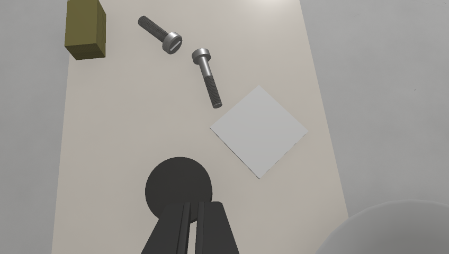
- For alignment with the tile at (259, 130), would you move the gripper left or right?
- right
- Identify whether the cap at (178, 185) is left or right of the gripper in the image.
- left
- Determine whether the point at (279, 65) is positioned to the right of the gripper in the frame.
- yep
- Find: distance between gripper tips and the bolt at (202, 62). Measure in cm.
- 22.5 centimetres
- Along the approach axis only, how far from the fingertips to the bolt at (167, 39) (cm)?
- 23.3 centimetres
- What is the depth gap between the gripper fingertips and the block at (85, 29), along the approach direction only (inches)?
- 9.4 inches
